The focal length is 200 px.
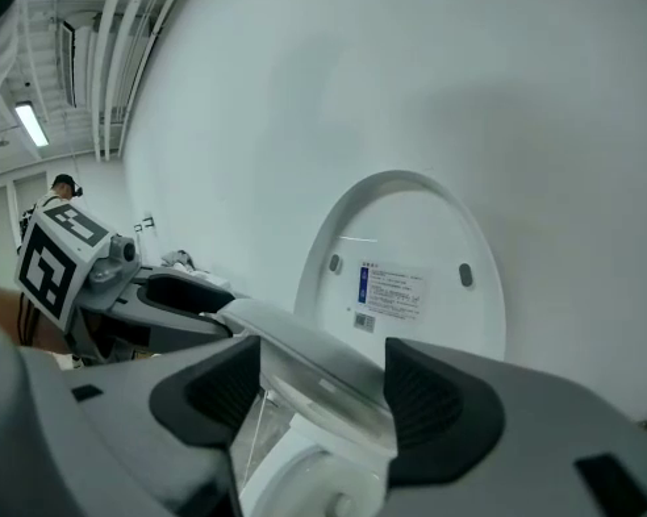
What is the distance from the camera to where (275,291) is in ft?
2.466

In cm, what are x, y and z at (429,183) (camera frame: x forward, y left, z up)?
(30.1, -18.2, 12.5)

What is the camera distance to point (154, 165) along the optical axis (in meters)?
1.249

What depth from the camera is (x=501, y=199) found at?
0.932ft

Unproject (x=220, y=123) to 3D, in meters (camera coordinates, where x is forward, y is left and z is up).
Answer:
(0.638, 0.419, 0.540)

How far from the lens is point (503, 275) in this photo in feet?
1.051

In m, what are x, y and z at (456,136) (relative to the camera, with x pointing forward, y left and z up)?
(0.288, -0.251, 0.222)

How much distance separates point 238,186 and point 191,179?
47.7 centimetres

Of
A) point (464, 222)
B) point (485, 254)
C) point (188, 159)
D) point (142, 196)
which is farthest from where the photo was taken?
point (142, 196)

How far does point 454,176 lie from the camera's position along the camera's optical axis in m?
0.319

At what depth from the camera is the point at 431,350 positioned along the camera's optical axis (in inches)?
2.92

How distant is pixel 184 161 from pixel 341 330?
117.7 centimetres

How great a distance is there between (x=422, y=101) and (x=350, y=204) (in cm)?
25.7

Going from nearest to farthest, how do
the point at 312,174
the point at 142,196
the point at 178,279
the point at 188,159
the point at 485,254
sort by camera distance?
the point at 178,279 < the point at 485,254 < the point at 312,174 < the point at 188,159 < the point at 142,196

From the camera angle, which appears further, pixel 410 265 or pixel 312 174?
pixel 312 174

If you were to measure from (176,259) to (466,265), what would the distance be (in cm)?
150.4

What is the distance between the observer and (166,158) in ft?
3.494

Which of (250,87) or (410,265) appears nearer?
(410,265)

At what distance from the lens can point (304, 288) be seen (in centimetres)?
46.4

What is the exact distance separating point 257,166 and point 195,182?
545mm

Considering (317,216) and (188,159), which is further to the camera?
(188,159)

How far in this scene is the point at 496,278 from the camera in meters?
0.231

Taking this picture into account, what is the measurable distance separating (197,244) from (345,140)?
3.496 feet
